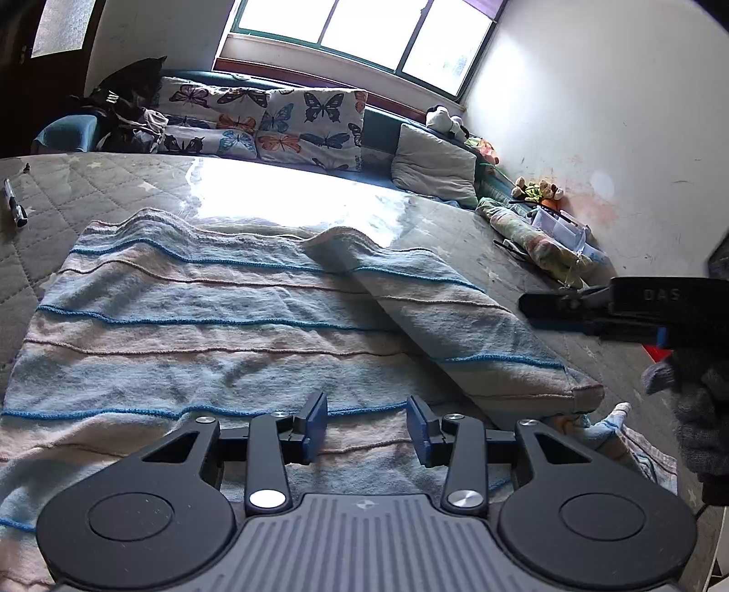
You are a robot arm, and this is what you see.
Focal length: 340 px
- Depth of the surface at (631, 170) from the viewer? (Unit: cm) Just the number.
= 135.5
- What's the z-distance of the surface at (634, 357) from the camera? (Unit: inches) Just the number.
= 16.5
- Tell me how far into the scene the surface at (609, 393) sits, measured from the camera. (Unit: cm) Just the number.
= 29.6
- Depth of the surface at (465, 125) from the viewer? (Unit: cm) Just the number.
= 255.6
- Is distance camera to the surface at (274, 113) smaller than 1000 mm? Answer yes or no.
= No.
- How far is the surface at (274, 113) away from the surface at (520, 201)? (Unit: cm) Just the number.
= 155.2
